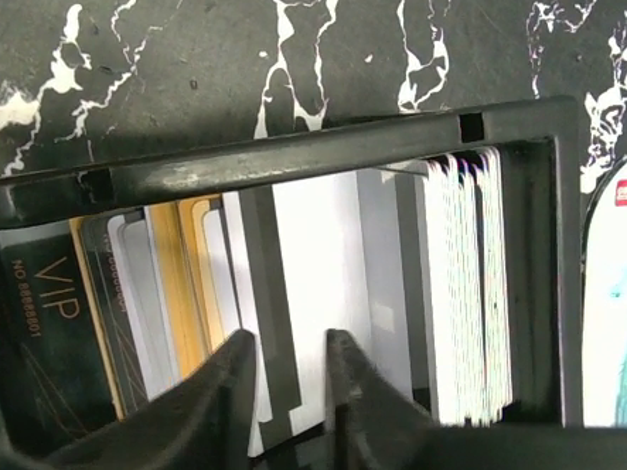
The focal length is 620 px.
1. distance camera the spot at (74, 30)
Measure in cm. Digits only.
19
2. Distance from camera to the spot at (115, 72): does it exceed 31 centimeters?
no
3. Compared to the spot at (119, 439), how much farther from the lens is the spot at (23, 278)? Measure in cm. Digits only.
10
4. Identify whichever of the spot at (41, 60) and the spot at (435, 4) lies farther from the camera.
spot at (435, 4)
